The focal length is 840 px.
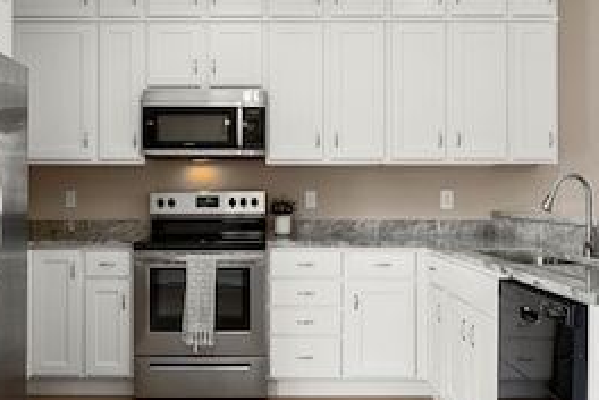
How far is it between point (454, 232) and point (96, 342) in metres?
2.36

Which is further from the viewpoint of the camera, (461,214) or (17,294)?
(461,214)

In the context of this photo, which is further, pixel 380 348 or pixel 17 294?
pixel 380 348

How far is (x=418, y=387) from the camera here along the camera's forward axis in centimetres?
496

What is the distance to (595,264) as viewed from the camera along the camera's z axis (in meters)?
3.44

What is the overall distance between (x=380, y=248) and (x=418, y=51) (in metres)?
1.23

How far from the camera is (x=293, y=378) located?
16.2 feet

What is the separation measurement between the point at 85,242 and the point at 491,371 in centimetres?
262

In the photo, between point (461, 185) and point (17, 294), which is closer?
point (17, 294)

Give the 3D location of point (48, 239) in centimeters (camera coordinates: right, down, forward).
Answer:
(-158, 25, 525)

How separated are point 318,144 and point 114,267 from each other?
1.43 meters

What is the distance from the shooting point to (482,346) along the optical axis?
3.67m

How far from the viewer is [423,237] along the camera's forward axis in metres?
5.52

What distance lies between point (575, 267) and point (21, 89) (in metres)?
2.49

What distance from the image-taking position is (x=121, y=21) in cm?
508

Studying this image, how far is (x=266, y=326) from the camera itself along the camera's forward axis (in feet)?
16.0

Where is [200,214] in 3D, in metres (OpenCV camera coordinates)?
(-0.63, 0.09, 5.36)

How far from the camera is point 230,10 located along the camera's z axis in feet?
16.8

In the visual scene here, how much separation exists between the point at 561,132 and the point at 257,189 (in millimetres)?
2018

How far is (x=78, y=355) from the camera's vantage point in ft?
15.9

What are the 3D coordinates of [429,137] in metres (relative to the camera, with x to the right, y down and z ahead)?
(0.79, -0.38, 5.19)
